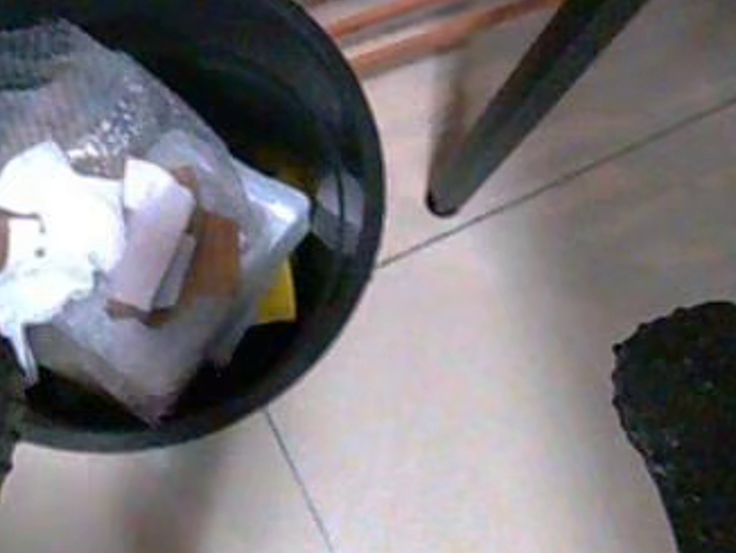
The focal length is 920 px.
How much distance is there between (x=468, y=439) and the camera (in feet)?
2.164

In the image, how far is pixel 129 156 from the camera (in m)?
0.509

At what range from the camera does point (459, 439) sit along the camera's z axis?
65.8cm

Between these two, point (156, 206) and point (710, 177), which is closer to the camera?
point (156, 206)

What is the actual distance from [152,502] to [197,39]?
30.9 centimetres

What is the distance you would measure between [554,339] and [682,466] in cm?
60.5

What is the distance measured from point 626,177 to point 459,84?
0.148m

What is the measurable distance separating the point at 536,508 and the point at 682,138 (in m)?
0.315

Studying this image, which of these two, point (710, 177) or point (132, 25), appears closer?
point (132, 25)

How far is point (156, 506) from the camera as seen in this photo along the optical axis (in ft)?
1.997

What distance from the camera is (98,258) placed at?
49.7cm

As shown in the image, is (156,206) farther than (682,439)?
Yes

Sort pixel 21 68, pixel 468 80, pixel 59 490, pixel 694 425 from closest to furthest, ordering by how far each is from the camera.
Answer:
1. pixel 694 425
2. pixel 21 68
3. pixel 59 490
4. pixel 468 80

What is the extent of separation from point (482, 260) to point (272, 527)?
9.73 inches

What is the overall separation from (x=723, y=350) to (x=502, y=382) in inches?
23.19

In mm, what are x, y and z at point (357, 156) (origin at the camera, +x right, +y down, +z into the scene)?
(-6, -65, 499)

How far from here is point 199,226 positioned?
1.660 feet

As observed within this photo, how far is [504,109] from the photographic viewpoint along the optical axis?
21.40 inches

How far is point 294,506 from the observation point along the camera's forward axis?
62.3 centimetres

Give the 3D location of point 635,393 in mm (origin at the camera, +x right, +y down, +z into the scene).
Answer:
(28, 13, 102)

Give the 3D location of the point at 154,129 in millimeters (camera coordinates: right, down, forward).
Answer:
(-124, -85, 519)

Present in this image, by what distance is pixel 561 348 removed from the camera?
0.687 meters

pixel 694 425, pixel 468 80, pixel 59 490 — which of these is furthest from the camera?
pixel 468 80
